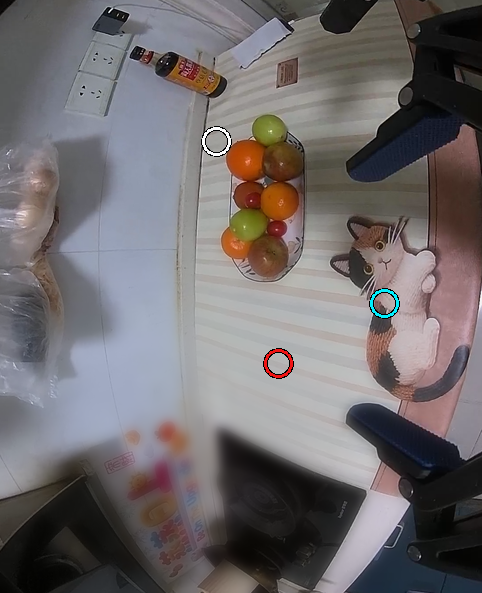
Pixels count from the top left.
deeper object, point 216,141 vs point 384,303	point 216,141
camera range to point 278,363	49.2 cm
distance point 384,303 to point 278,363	22.5 cm
